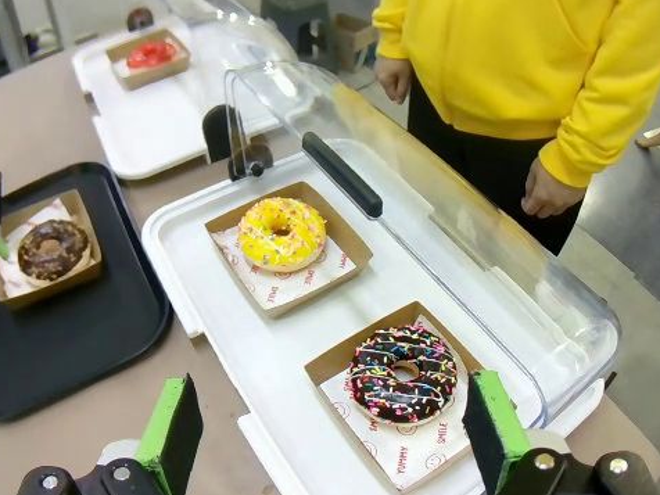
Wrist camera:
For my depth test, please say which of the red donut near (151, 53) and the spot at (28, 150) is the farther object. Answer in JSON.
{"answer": "red donut near (151, 53)"}

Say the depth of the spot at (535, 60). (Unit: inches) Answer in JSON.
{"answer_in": 19.7}

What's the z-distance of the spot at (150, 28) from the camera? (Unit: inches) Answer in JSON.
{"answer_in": 35.4}

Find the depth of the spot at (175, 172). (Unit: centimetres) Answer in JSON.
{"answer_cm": 65.1}

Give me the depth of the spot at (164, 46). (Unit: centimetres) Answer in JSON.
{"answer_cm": 82.6}

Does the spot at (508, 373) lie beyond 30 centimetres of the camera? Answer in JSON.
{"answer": true}

